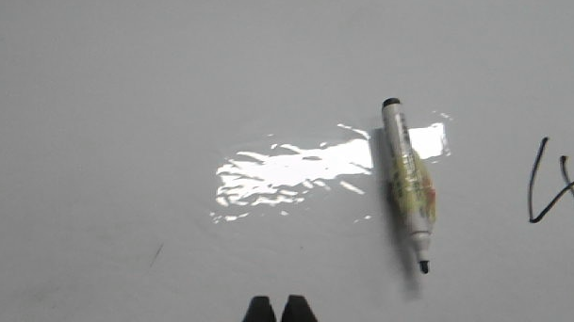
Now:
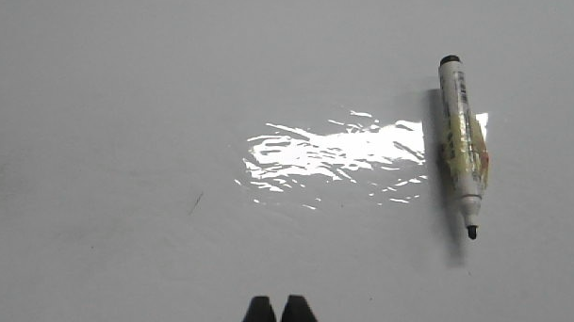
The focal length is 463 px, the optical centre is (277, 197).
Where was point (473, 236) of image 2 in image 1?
[425, 271]
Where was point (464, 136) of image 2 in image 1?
[409, 175]
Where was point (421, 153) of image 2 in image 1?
[372, 190]
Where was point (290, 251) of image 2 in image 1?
[253, 297]
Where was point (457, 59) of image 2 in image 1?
[397, 101]
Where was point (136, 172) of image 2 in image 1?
[92, 228]
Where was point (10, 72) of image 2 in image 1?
out of view
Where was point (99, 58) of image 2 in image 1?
[48, 114]
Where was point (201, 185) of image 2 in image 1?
[159, 236]
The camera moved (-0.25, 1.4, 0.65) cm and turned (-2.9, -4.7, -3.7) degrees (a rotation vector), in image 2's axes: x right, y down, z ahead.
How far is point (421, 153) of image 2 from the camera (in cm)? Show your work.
In image 1: (372, 190)
Lens distortion: small
Corrected for the turn = (372, 190) rotated by (2.9, 4.7, 3.7) degrees = (414, 174)
Parallax in y = 174 - 153 = 21 px
Pixels from centre = 174 - 197 = -23 px
Depth = (focal length * move down - pixels from centre * move ahead) / parallax = (463 * 1.4 - (-23) * 0.65) / 21 = (648.2 - (-14.95)) / 21 = 663.15 / 21 = 31.6 cm
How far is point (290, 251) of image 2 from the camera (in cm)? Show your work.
In image 1: (253, 297)
Lens distortion: small
Corrected for the turn = (253, 297) rotated by (2.9, 4.7, 3.7) degrees = (285, 272)
Parallax in y = 272 - 251 = 21 px
Pixels from centre = 272 - 197 = 75 px
Depth = (focal length * move down - pixels from centre * move ahead) / parallax = (463 * 1.4 - 75 * 0.65) / 21 = (648.2 - 48.75) / 21 = 599.45 / 21 = 28.5 cm
